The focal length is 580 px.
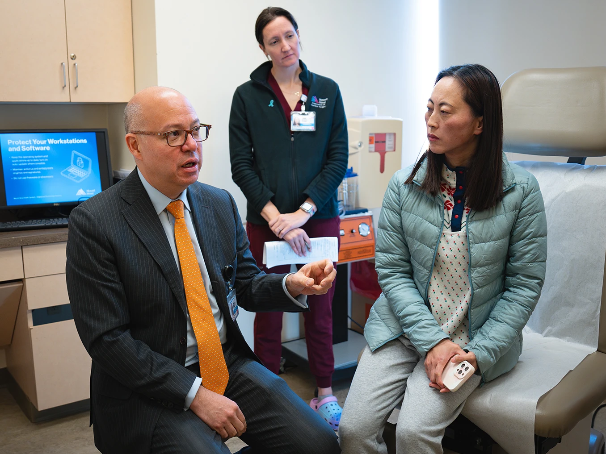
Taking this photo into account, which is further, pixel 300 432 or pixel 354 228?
pixel 354 228

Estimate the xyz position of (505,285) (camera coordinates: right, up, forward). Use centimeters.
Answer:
(61, -18, 173)

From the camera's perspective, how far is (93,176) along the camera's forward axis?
2.94m

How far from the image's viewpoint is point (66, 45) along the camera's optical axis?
2.72 metres

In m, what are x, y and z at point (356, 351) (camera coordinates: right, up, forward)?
(0.29, -0.68, 3.16)

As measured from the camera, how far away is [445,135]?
169cm

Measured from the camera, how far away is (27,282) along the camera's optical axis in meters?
2.54

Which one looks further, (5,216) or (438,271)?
(5,216)

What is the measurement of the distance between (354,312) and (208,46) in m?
1.75

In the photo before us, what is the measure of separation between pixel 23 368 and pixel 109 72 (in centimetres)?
148

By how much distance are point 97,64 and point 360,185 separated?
1.48m

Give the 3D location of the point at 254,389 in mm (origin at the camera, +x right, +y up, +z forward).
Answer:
(-134, -445, 1588)

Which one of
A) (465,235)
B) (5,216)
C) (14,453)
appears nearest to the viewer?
(465,235)

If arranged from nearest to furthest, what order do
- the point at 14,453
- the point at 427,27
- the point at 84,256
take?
the point at 84,256, the point at 14,453, the point at 427,27

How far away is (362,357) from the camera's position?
1737 millimetres

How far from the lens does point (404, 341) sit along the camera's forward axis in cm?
172

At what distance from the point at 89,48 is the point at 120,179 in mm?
695

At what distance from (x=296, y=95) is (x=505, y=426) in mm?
1586

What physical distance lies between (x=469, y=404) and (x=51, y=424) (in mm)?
2005

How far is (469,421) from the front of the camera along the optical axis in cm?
161

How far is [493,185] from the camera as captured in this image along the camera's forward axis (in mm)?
1663

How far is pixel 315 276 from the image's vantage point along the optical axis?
159cm

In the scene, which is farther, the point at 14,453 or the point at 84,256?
the point at 14,453
